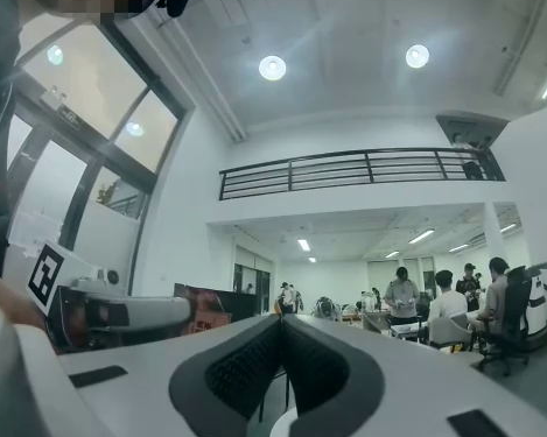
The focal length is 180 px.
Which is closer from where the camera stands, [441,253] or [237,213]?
[237,213]

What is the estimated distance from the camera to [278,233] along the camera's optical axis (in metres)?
5.148

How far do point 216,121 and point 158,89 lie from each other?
161.6cm

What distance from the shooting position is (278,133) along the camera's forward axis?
445.1cm

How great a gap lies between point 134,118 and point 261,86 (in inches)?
107.62

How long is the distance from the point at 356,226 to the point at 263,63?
4289 mm

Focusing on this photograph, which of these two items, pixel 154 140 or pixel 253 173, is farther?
pixel 253 173

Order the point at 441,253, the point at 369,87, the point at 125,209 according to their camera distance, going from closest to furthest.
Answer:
the point at 125,209 → the point at 369,87 → the point at 441,253

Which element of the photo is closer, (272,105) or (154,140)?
(154,140)

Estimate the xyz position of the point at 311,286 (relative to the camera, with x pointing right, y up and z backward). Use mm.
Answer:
(1624, -2864, -7045)

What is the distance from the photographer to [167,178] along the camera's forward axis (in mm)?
2789

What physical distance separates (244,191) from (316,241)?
9.575 ft

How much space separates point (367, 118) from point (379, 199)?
2.573 m

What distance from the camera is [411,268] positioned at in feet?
22.823

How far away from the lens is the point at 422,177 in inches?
113.60

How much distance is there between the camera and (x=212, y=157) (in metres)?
4.045

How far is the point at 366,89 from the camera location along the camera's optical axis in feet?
10.919

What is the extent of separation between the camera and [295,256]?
7.243m

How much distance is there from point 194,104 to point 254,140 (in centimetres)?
178.2

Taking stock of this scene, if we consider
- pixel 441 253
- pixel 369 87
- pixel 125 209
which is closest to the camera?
pixel 125 209

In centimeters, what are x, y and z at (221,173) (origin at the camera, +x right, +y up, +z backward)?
(-131.1, 114.1, -426.9)

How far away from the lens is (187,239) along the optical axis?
313.9 cm

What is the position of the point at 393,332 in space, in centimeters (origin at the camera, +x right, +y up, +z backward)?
(194.9, -184.9, -219.3)
